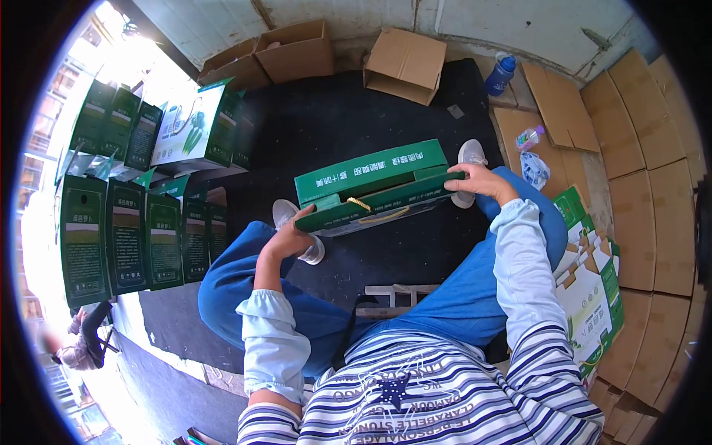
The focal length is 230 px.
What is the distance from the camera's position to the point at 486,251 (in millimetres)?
412

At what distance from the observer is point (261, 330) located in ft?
0.96

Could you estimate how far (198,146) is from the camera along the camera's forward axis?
1.698ft

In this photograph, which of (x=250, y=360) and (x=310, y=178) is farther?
(x=310, y=178)

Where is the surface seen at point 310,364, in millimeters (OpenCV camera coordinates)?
(-109, 263, 392)

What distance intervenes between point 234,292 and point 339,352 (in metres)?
0.22

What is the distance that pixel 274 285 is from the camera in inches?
13.96

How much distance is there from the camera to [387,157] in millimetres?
490

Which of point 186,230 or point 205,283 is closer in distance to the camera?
point 205,283

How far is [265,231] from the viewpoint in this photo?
0.52m

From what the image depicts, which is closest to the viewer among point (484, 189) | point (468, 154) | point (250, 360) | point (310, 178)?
point (250, 360)

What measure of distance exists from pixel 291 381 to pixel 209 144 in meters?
0.65

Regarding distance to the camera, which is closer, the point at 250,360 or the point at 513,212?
the point at 250,360

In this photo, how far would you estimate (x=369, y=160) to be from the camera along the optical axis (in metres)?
0.49

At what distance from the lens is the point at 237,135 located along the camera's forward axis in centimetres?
66.2

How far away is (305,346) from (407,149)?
448mm

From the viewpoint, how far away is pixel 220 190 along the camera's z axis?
0.72 meters

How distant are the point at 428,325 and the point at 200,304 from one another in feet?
1.43

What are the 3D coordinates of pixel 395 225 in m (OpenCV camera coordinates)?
(0.100, -0.022, 0.753)

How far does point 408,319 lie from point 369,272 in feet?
1.02

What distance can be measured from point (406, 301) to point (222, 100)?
88.7 centimetres

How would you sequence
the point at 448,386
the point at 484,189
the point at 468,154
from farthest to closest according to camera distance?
1. the point at 468,154
2. the point at 484,189
3. the point at 448,386

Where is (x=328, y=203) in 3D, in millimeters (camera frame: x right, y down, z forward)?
(-80, -64, 491)
